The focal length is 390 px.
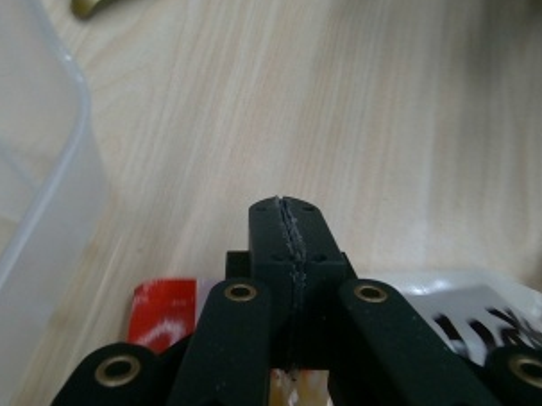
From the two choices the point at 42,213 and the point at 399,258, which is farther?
the point at 399,258

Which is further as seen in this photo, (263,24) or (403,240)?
(263,24)

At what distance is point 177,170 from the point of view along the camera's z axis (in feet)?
0.486

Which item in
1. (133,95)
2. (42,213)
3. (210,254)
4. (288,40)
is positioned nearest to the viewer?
(42,213)

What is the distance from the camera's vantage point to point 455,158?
0.166m

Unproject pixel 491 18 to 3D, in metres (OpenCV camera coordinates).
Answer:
(0.112, -0.094, 0.205)

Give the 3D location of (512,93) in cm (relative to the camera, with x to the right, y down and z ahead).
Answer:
(11.1, -5.0, 18.6)

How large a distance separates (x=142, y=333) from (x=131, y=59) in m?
0.120

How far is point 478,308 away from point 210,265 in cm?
8.3

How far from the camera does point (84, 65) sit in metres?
0.165

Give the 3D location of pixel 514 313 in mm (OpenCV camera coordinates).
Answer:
(67, 31, 111)

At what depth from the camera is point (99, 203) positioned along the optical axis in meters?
0.138

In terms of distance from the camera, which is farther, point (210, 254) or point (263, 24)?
point (263, 24)

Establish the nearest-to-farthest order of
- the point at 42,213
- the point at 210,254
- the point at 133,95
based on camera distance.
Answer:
the point at 42,213 → the point at 210,254 → the point at 133,95

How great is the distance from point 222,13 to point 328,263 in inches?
6.19

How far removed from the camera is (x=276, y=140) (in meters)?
0.159

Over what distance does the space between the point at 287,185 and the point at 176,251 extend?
0.161ft

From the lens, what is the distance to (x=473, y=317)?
107 mm

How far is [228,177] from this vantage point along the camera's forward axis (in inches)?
5.89

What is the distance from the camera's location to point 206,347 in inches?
2.19

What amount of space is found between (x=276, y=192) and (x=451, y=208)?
0.227ft

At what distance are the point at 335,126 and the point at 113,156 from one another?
3.60 inches

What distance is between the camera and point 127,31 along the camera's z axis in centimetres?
17.5
